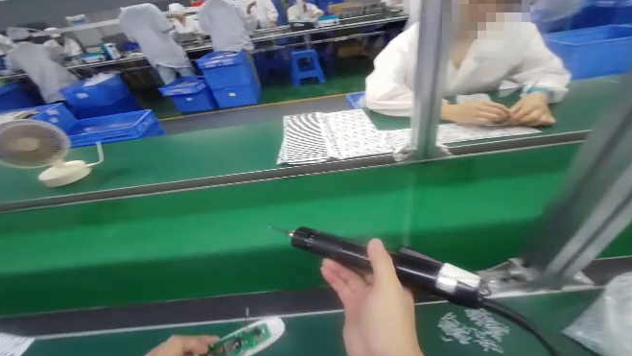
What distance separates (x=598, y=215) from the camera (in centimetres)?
26.4

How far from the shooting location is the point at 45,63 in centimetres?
332.0

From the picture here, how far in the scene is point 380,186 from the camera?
1.983ft

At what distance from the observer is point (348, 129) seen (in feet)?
2.670

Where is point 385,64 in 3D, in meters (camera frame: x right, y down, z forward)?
(0.204, -0.446, 0.855)

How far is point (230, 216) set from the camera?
567 millimetres

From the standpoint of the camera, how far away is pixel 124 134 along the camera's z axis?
6.774ft

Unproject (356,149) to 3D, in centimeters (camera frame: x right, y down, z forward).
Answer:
(9.7, -9.1, 71.7)

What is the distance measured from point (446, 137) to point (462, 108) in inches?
4.17

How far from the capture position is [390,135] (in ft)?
2.510

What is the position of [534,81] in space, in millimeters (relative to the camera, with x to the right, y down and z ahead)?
(576, -342, 795)

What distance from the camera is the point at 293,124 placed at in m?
0.864

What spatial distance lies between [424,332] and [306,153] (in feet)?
1.609

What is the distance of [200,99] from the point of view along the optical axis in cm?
323.6
